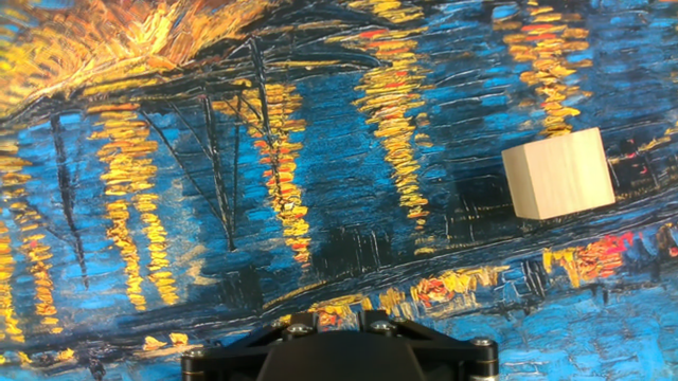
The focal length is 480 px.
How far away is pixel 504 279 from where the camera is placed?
43.3cm

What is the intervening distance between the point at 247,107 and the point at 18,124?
217 mm

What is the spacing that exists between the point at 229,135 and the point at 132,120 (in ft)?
0.302

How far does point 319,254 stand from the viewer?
17.32 inches

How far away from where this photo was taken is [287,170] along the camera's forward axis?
1.447 ft

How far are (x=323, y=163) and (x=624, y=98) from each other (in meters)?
0.275

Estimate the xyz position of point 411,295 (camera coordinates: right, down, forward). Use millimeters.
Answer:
(62, 90, 436)

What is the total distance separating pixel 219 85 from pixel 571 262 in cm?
35.7

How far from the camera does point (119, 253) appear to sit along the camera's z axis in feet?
1.467

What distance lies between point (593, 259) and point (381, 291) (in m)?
0.191

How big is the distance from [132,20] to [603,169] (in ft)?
1.404

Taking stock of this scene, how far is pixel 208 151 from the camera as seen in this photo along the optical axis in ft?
1.443

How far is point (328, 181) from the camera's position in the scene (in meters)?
0.439

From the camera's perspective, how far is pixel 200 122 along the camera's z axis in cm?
44.2

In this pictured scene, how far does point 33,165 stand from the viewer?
17.71 inches

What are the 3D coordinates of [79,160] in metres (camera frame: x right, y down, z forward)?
(-0.246, -0.035, 0.449)

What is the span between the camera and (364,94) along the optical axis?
0.439 meters

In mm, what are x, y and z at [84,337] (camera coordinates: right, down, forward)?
(-242, 130, 449)
